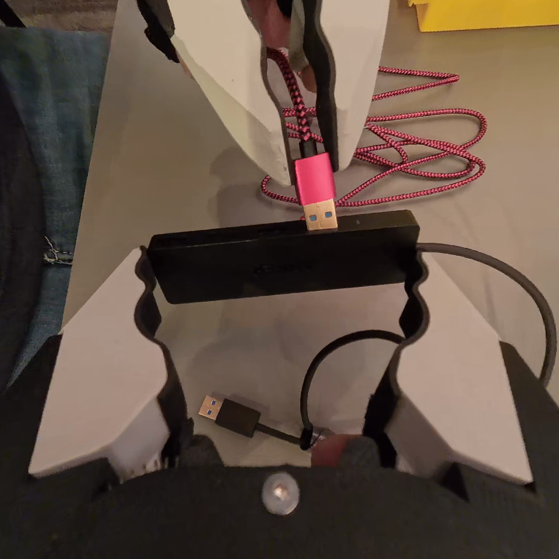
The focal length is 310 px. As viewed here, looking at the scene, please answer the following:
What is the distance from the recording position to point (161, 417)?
0.07 meters

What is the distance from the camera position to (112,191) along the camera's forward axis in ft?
0.80

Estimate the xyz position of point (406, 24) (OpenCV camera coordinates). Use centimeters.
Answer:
(10.8, -21.8, 26.7)

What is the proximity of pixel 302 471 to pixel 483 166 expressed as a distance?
24.8 centimetres

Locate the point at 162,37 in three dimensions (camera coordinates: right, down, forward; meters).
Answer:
(-0.043, -0.089, 0.116)

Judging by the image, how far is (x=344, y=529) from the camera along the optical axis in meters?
0.05

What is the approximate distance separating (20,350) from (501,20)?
1.513 feet

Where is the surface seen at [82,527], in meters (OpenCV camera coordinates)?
(-0.029, 0.036, 0.046)

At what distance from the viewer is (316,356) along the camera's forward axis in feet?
0.65

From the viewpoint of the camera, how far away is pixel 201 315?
0.715 feet

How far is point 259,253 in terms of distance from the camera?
0.413ft

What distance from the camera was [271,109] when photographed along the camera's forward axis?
0.322 feet

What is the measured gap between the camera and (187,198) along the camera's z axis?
0.787ft

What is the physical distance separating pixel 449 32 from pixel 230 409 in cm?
34.2

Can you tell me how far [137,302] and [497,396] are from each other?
0.10 meters

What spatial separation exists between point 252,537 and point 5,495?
43 mm

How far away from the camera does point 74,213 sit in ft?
0.88

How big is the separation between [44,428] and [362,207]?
8.50 inches
